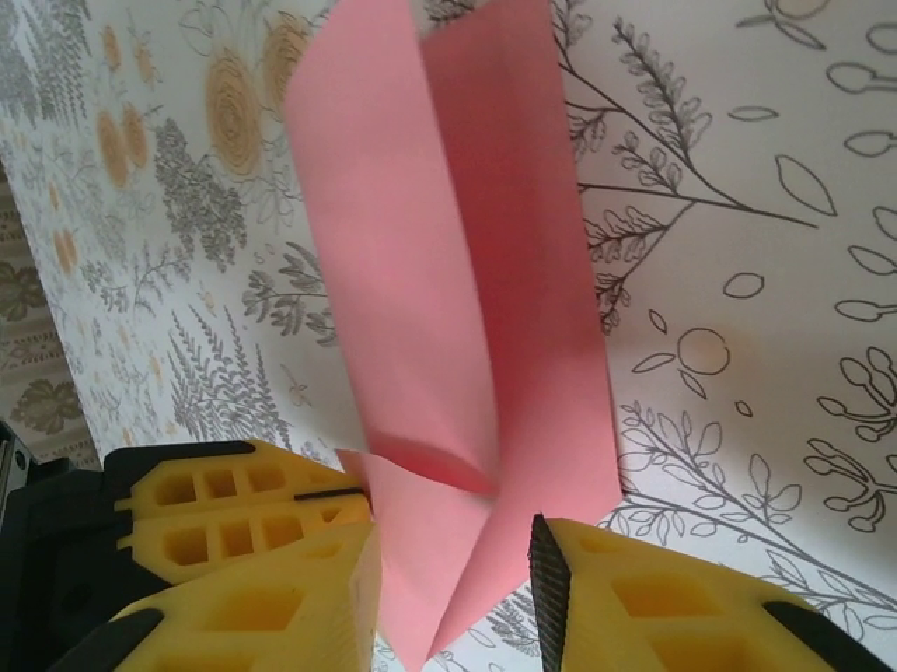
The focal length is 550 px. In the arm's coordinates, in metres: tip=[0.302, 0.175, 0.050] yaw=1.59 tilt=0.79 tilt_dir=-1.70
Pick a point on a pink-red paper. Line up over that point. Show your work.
Pink-red paper: at (515, 427)
Spot straight below the gripper: (564, 469)
Error right in the image ≈ -0.009 m
Error up in the image ≈ 0.008 m
Image right, in the arm's axes = (cos(yaw), sin(yaw)) = (cos(1.59), sin(1.59)) = (-0.019, 1.000)
Image up, in the arm's axes = (-sin(yaw), cos(yaw)) = (-1.000, -0.019)
Move = error right × image right + error up × image up = -0.009 × (-0.019, 1.000) + 0.008 × (-1.000, -0.019) = (-0.008, -0.009) m
Goal = tip + move = (0.302, 0.175) + (-0.008, -0.009) = (0.294, 0.166) m
Length of the move = √((-0.008)² + (-0.009)²) = 0.012 m
Lined up before the move (within 0.02 m)? 0.012 < 0.02, so yes
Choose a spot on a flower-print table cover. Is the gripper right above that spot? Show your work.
Flower-print table cover: at (733, 125)
Spot straight below the gripper: (564, 469)
Error right in the image ≈ 0.021 m
Error up in the image ≈ 0.067 m
Image right, in the arm's axes = (cos(yaw), sin(yaw)) = (cos(1.59), sin(1.59)) = (-0.019, 1.000)
Image up, in the arm's axes = (-sin(yaw), cos(yaw)) = (-1.000, -0.019)
Move = error right × image right + error up × image up = 0.021 × (-0.019, 1.000) + 0.067 × (-1.000, -0.019) = (-0.067, 0.020) m
Goal = tip + move = (0.302, 0.175) + (-0.067, 0.020) = (0.235, 0.195) m
Length of the move = √((-0.067)² + 0.020²) = 0.070 m
Lined up (within 0.02 m)? 0.070 ≥ 0.02, so no
